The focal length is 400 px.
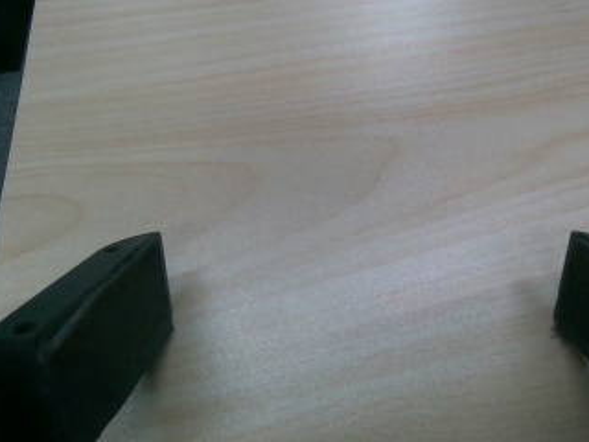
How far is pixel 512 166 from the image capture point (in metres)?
0.113

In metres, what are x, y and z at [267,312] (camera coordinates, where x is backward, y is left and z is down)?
(-0.098, 0.006, 0.022)

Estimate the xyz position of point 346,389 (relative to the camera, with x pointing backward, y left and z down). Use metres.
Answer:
(-0.089, -0.012, 0.038)

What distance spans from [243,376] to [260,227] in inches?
1.49

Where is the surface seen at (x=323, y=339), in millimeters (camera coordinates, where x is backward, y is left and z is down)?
(-95, -7, 28)

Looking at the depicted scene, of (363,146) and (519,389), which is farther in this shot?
(363,146)

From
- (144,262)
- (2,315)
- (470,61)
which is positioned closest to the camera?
(144,262)

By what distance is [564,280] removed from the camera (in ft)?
0.262

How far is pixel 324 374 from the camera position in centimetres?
9.1

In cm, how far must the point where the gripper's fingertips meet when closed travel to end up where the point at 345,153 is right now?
2.8

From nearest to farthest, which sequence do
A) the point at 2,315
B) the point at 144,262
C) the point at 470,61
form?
the point at 144,262 < the point at 2,315 < the point at 470,61

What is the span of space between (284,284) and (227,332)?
0.70 inches

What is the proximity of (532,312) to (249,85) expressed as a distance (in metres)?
0.106

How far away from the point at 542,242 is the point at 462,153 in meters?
0.033

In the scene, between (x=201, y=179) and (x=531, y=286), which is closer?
(x=531, y=286)

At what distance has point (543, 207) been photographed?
106 mm

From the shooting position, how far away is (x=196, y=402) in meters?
0.090

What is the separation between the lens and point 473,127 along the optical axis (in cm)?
12.0

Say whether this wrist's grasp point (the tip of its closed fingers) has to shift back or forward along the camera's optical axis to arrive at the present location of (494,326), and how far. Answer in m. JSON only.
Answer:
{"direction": "back", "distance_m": 0.020}

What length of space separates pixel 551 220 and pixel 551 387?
0.044m

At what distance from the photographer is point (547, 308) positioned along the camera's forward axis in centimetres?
9.4

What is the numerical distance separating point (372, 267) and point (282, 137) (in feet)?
0.160

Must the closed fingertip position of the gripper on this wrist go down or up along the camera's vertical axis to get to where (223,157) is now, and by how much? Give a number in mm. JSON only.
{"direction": "up", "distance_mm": 26}

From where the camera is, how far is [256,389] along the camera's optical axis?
0.091m

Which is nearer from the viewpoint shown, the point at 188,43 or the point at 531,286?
the point at 531,286

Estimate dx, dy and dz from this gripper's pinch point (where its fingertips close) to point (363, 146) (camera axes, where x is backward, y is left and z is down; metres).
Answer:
(-0.006, -0.003, -0.030)

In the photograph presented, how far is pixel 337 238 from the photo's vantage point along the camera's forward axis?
4.17 inches
